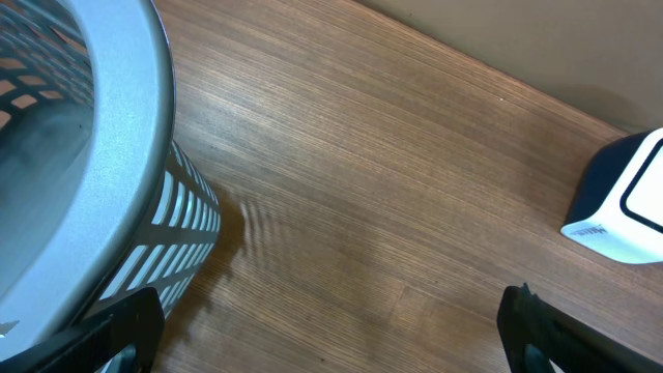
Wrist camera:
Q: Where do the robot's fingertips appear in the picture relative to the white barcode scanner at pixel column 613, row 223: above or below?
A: Below.
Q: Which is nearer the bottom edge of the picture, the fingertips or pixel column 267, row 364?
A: Pixel column 267, row 364.
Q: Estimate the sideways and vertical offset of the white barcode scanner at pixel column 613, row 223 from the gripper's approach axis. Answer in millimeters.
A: Right by 273 millimeters and down by 100 millimeters.
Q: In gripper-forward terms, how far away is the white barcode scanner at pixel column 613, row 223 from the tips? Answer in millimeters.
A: About 203 millimeters.
